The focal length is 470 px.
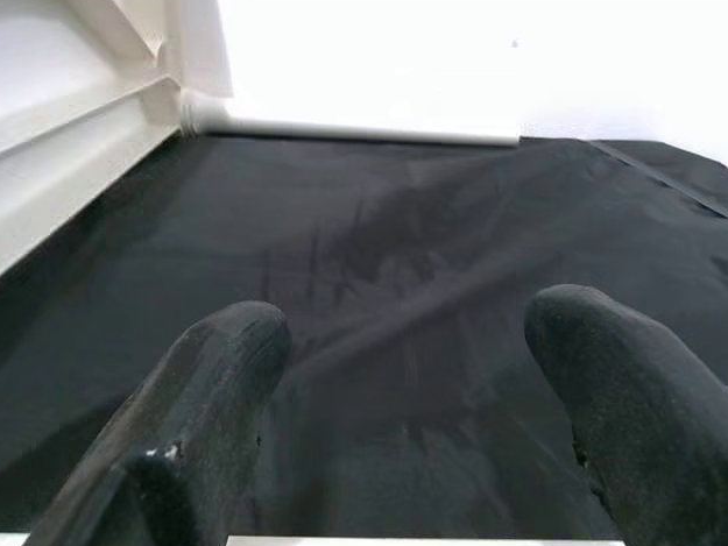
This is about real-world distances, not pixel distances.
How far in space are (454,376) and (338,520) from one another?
3.35 inches

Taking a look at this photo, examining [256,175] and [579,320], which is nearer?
[579,320]

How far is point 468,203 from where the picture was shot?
40.9 cm

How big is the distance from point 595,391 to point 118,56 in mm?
503

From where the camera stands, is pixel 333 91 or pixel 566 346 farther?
pixel 333 91

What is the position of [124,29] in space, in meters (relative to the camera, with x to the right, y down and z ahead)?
(-0.211, -0.214, 0.411)

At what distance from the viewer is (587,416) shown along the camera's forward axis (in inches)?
3.15

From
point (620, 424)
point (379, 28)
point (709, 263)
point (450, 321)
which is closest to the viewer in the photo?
point (620, 424)

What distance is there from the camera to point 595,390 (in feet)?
0.254

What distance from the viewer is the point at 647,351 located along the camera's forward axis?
0.069 metres

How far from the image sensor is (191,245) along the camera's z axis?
311 mm

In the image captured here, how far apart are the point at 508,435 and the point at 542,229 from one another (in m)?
0.231

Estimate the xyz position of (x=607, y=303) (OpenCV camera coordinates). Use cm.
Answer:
(4.4, 0.5, 8.4)

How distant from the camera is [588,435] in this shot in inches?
3.13

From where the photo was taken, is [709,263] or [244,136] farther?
[244,136]

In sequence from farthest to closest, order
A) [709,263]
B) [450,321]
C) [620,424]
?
1. [709,263]
2. [450,321]
3. [620,424]

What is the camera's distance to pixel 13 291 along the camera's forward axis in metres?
0.251

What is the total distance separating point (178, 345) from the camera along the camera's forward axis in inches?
3.01

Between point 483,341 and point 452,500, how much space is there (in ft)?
0.306

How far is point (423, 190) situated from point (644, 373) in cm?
37.1

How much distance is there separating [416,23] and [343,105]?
4.54 inches

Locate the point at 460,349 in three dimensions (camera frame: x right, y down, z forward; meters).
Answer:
(0.046, 0.037, 0.227)

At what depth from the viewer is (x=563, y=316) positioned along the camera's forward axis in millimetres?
89
